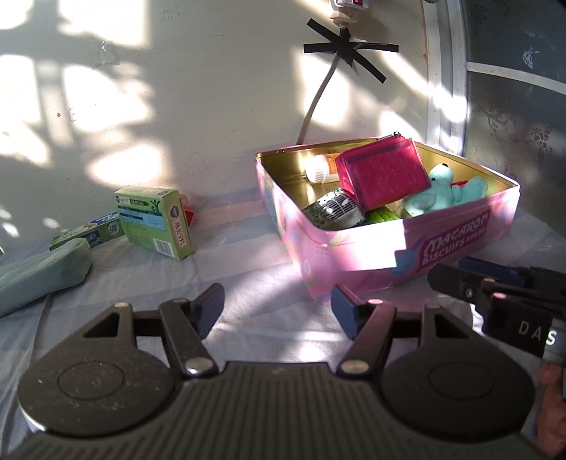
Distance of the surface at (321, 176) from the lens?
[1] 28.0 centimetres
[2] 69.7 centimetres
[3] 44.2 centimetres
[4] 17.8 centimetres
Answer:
3
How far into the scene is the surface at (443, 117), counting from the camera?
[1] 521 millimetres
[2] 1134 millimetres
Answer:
1
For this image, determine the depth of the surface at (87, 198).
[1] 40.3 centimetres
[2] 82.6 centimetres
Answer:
1
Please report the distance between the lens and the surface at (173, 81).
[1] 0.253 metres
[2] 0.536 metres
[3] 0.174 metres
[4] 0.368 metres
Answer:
4
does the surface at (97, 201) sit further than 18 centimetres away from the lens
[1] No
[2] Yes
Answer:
2
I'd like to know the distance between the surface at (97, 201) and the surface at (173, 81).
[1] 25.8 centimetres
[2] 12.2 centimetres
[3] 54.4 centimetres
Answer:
1
